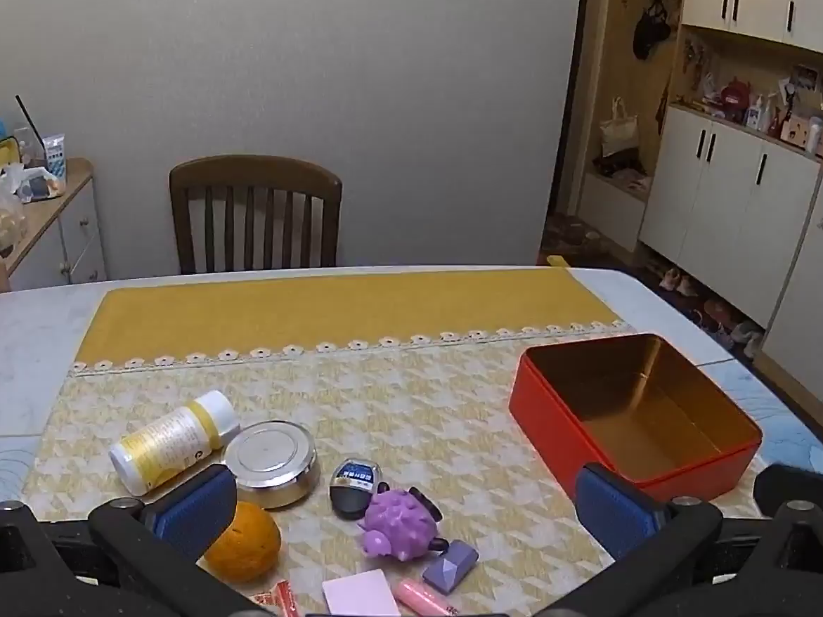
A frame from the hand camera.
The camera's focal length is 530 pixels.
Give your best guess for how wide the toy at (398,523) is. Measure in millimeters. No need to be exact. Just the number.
49
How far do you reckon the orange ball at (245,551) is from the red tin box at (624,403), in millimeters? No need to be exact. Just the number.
404
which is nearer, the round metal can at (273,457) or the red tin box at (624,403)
round metal can
